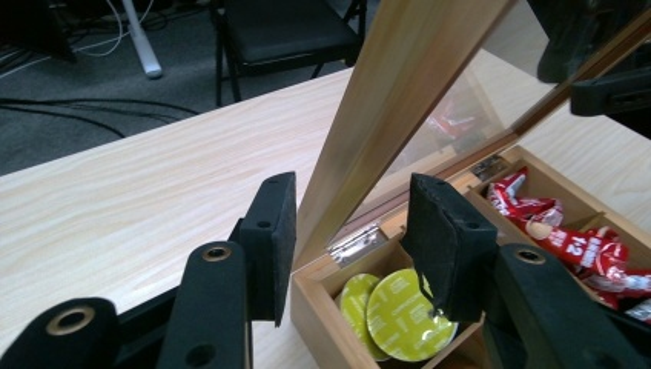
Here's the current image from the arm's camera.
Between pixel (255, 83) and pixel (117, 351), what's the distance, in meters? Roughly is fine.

1.57 m

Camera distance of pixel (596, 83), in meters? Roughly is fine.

0.20 m

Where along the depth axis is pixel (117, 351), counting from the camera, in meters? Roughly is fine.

0.06 m

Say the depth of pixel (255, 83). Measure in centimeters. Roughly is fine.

152 cm

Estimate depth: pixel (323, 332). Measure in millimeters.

185 mm

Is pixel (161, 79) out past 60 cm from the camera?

yes

